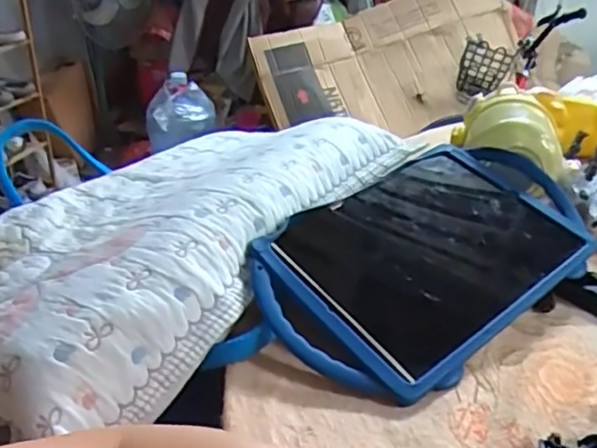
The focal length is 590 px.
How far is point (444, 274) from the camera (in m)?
0.496
